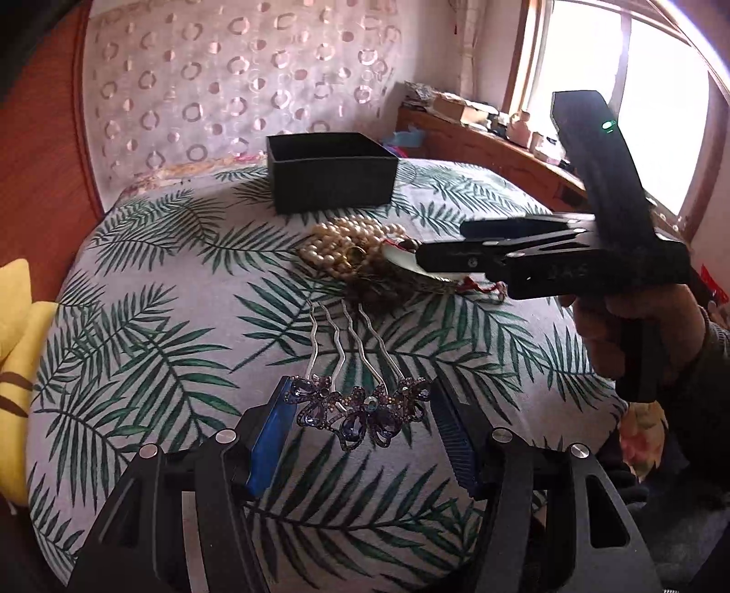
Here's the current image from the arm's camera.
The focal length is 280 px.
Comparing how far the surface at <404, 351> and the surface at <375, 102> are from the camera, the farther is the surface at <375, 102>.
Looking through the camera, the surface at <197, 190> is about two hundred ninety-seven millimetres away.
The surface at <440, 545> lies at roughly ninety-one millimetres from the camera.
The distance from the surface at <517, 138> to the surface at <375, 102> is one thousand one hundred eighteen millimetres.
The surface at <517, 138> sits one thousand two hundred ninety-five millimetres from the camera.
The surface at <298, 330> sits one hundred sixty-nine millimetres from the camera.
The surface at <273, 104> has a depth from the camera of one thousand five hundred seven millimetres.
